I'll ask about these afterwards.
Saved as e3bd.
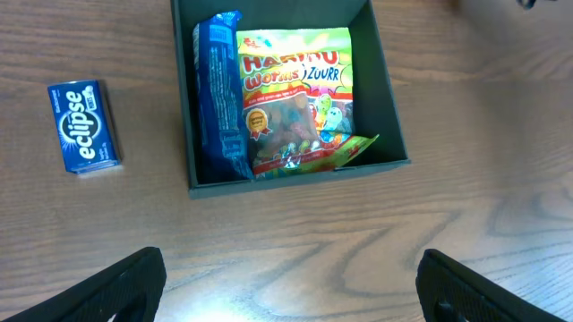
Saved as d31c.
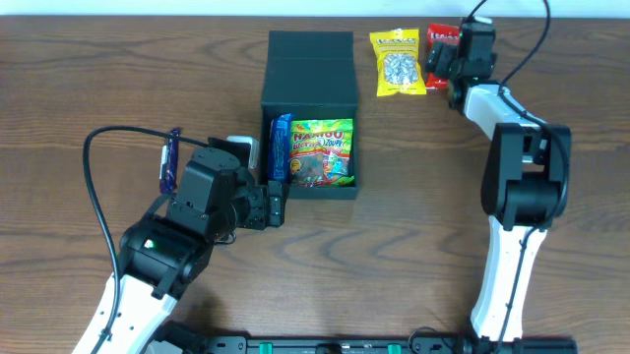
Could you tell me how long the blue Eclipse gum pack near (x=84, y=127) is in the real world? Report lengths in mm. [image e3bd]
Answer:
81mm
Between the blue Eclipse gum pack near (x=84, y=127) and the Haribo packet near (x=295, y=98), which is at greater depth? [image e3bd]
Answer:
the Haribo packet
